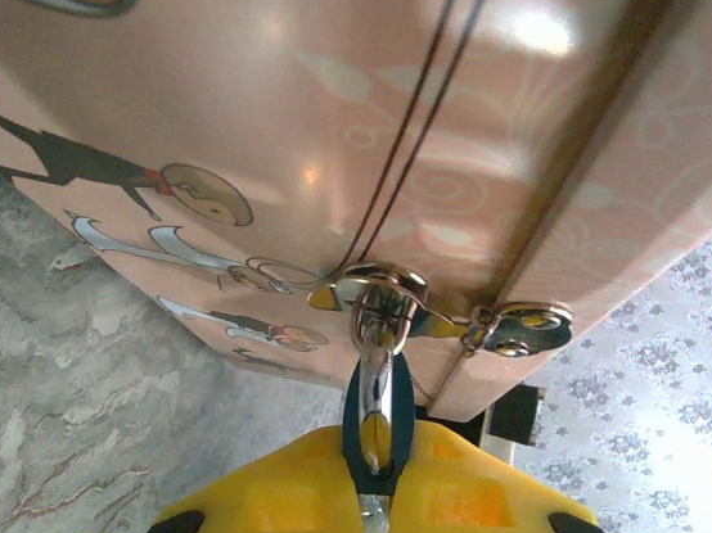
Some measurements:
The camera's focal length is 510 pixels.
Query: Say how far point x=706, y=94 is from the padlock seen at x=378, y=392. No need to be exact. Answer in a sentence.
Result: The distance of point x=706, y=94 from the padlock seen at x=378, y=392 is about 54 mm.
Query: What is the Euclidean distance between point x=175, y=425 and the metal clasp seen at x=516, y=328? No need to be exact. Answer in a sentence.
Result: The Euclidean distance from point x=175, y=425 to the metal clasp seen at x=516, y=328 measures 123 mm.
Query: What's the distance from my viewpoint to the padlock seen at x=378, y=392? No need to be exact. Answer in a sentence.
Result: The distance from the camera to the padlock seen at x=378, y=392 is 75 mm.
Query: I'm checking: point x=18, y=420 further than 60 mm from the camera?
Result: yes
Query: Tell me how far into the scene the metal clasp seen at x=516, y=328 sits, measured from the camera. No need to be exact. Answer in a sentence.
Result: The metal clasp seen at x=516, y=328 lies at roughly 90 mm from the camera.
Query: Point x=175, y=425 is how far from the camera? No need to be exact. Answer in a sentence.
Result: Point x=175, y=425 appears at a camera distance of 165 mm.
